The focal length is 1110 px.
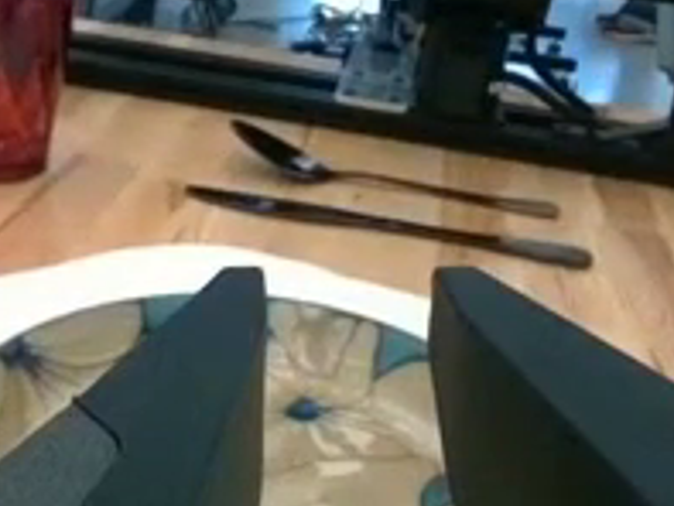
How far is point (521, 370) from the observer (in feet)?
0.285

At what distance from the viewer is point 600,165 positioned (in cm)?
75.0

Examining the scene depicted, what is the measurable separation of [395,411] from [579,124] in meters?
0.405

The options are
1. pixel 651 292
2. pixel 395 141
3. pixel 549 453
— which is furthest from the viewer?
pixel 395 141

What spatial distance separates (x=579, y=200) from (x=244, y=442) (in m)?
0.631

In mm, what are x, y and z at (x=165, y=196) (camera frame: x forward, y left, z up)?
(618, 97, 32)

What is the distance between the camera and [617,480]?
7.2cm

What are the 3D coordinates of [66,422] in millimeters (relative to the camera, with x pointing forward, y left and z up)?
(73, 18, -11)

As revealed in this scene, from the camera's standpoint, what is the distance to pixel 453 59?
0.749 metres

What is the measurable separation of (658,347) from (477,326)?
45.6 cm

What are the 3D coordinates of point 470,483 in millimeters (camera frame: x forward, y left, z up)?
(103, -12, -20)

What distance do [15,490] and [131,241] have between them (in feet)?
1.658

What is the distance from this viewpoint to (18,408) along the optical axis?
38.6cm

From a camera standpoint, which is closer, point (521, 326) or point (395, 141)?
point (521, 326)

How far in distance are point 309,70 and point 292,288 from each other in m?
0.333

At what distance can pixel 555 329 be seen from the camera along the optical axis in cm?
9.3

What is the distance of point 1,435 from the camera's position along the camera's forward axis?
371 millimetres

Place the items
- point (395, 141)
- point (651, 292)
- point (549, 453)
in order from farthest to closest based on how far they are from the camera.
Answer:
point (395, 141) > point (651, 292) > point (549, 453)

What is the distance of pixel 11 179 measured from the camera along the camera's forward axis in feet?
1.985

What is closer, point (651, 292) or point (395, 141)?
point (651, 292)

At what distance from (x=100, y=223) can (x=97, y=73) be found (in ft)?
0.807

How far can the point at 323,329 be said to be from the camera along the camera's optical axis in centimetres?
45.9
